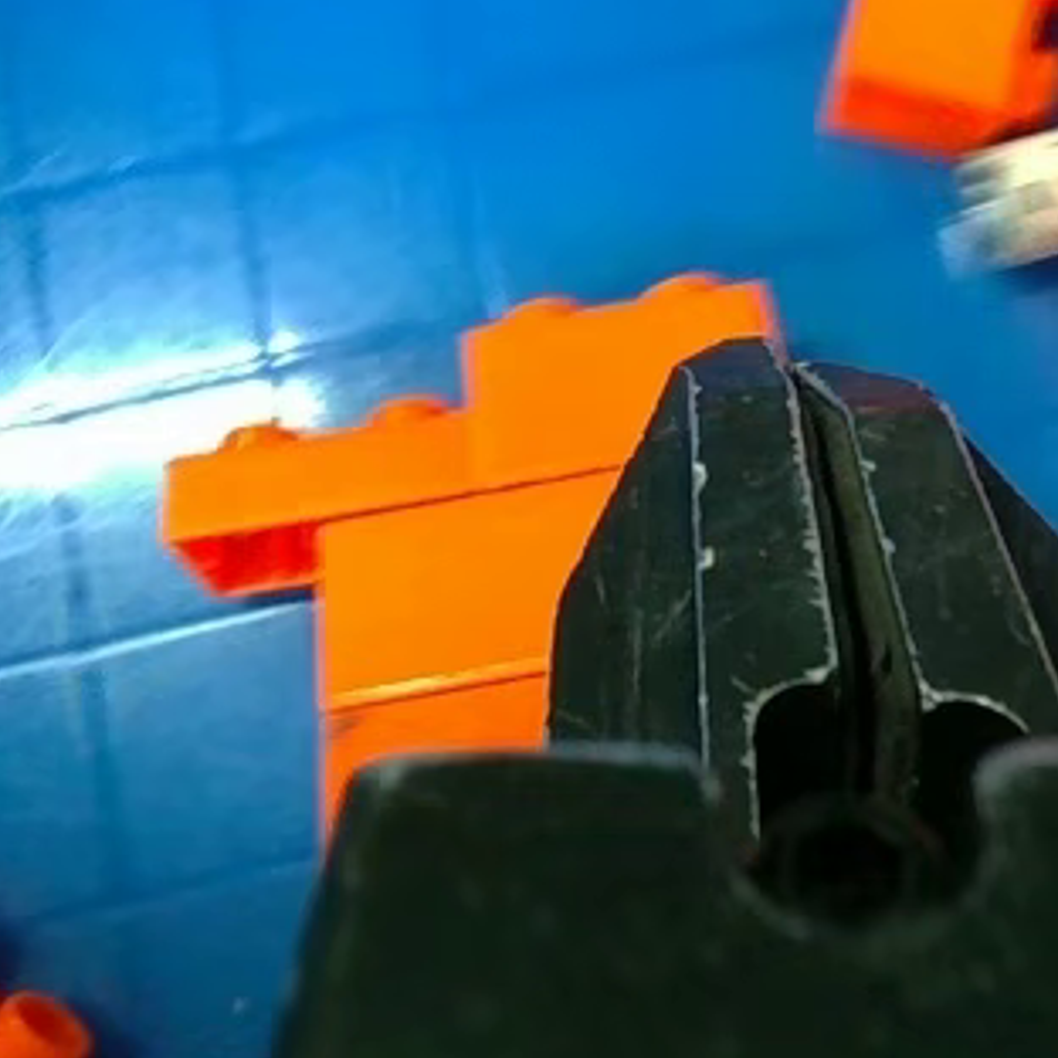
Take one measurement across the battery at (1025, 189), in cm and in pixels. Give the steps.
True size ≈ 1.3 cm
Opposite edges: (1010, 140), (1047, 263)
Apparent size = sqrt((1047 - 1010)^2 + (263 - 140)^2) = 128 px
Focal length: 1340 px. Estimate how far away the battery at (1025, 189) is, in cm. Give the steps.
Depth = focal length * true size / apparent size = 1340 * 1.3 / 128 = 13.6 cm
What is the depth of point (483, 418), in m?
0.127
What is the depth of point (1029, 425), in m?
0.145
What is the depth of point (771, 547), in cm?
7.2
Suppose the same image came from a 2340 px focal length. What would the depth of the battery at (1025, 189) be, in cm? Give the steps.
Depth = focal length * true size / apparent size = 2340 * 1.3 / 128 = 23.8 cm
